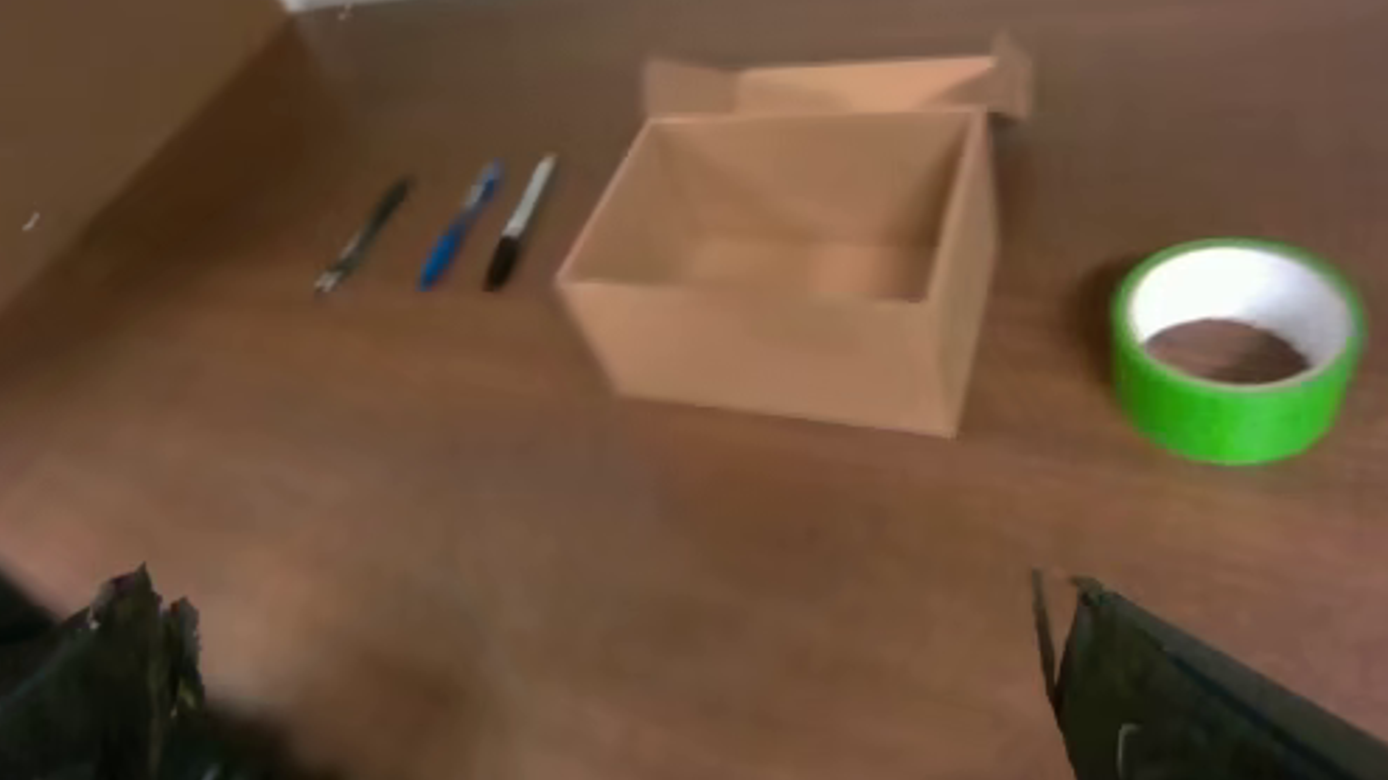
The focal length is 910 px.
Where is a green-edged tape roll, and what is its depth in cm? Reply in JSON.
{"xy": [1260, 284], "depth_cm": 41.2}
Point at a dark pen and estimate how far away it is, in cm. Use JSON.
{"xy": [351, 256], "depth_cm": 74.0}
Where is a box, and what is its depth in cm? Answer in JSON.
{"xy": [862, 231], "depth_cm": 54.7}
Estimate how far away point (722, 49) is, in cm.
75.9
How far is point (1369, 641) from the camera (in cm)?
33.4
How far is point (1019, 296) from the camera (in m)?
0.491
